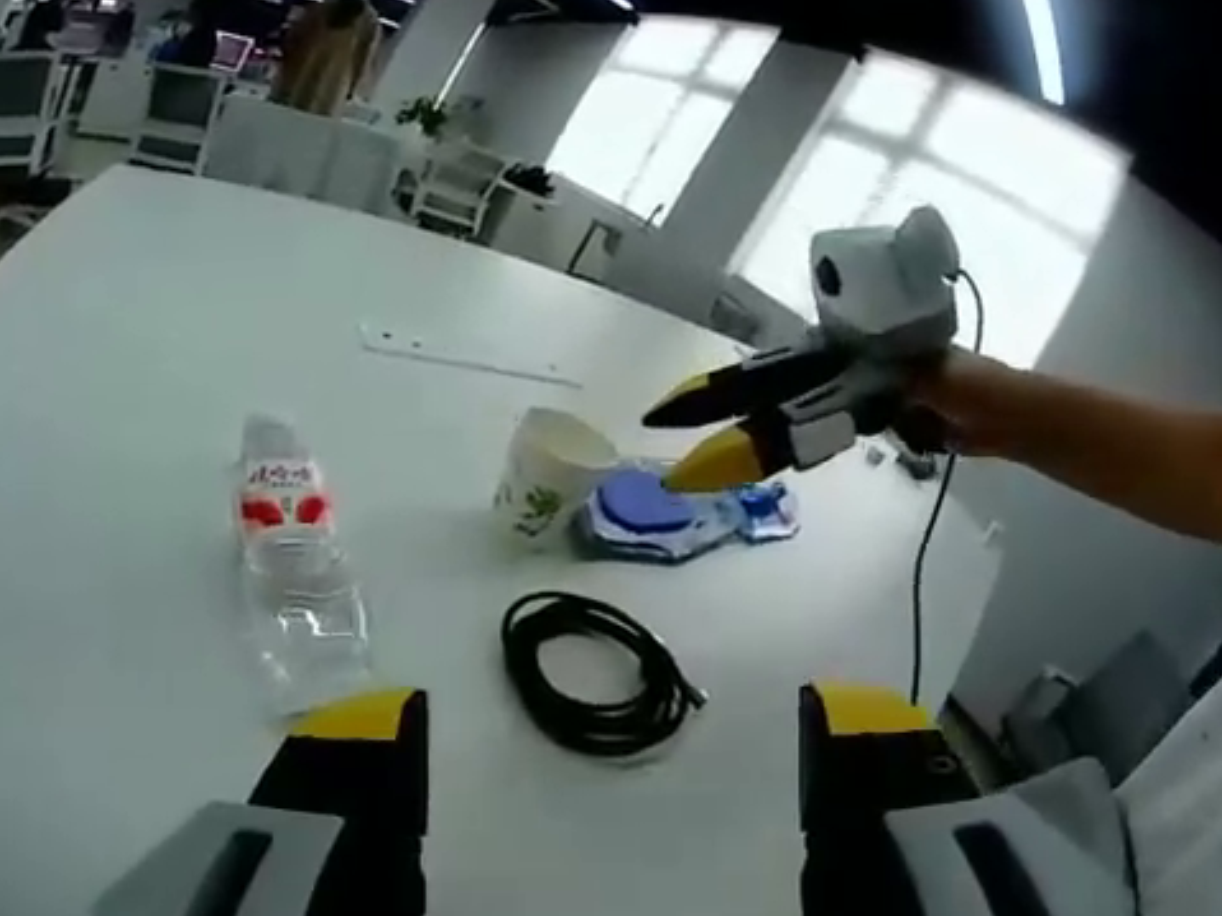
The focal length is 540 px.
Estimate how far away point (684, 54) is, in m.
3.292
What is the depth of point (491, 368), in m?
0.589
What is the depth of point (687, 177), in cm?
326.1
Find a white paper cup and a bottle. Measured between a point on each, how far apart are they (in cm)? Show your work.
White paper cup: pixel (557, 463), depth ≈ 32.9 cm
Bottle: pixel (302, 595), depth ≈ 19.3 cm
Gap across the image ≈ 11.0 cm
Depth gap = 32.9 − 19.3 = 13.6 cm
Straight-line distance = √(gap across the image² + depth gap²) = √(11.0² + 13.6²) = 17.5 cm
